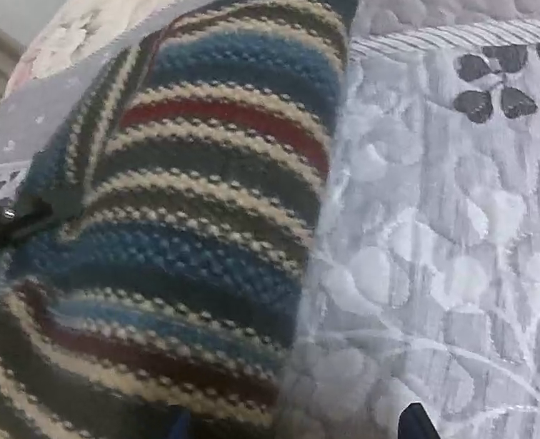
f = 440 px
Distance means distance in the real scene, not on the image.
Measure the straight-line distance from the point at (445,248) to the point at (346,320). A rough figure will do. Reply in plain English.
The point at (445,248) and the point at (346,320) sit about 5 centimeters from each other.
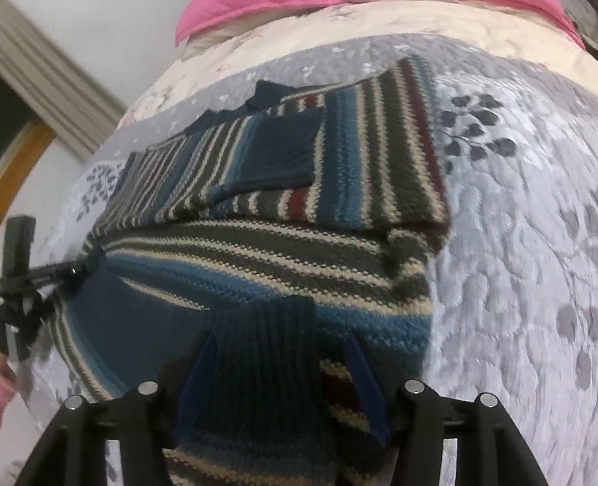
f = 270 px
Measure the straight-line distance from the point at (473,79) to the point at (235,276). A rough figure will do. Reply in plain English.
The point at (473,79) and the point at (235,276) sit about 30 centimeters from each other.
